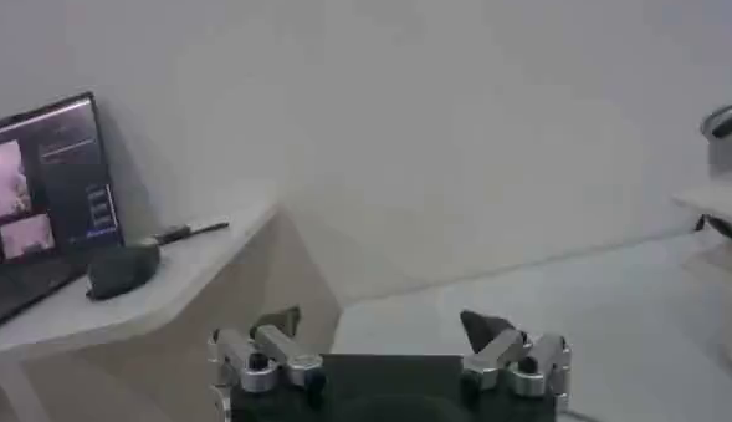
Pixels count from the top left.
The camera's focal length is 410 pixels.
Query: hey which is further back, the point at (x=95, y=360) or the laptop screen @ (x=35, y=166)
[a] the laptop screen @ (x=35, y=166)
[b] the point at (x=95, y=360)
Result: b
